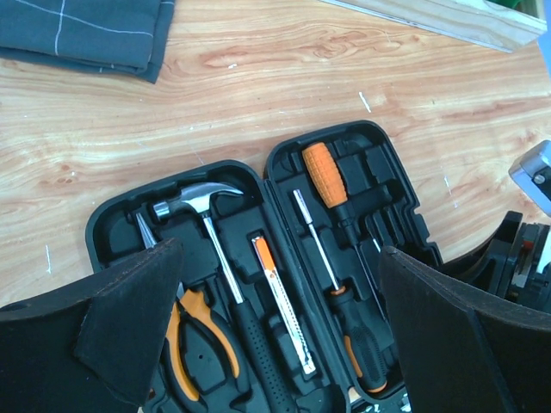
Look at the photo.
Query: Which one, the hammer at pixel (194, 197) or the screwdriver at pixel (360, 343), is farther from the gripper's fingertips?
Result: screwdriver
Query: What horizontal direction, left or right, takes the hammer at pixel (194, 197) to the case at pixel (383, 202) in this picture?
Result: right
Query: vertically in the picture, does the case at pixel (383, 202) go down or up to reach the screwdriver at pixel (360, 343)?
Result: down
